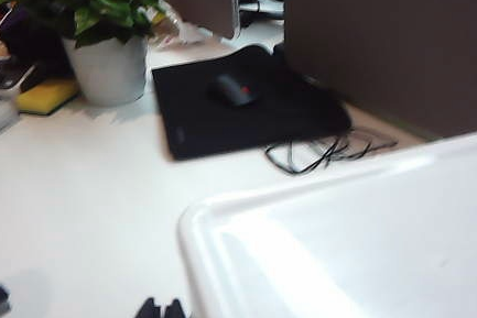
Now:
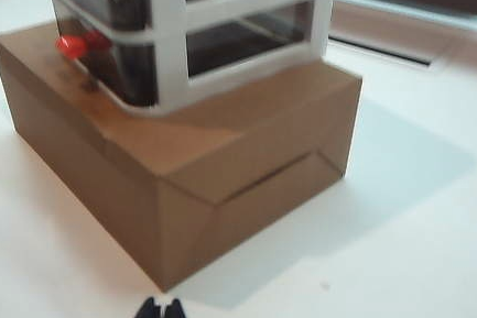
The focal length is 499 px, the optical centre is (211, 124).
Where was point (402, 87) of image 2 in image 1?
out of view
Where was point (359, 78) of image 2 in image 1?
out of view
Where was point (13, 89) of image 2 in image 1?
out of view
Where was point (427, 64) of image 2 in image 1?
out of view
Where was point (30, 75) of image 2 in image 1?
out of view
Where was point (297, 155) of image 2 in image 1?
out of view
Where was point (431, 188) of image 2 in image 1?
out of view
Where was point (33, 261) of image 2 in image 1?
out of view
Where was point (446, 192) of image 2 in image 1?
out of view
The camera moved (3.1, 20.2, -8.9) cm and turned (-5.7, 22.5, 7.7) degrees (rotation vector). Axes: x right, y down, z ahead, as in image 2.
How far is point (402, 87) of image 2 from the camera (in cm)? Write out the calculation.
Match in image 1: out of view, so can't triangulate
Depth by eye ≈ 50.9 cm
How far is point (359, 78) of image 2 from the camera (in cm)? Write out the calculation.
Match in image 1: out of view, so can't triangulate
Depth by eye ≈ 33.9 cm
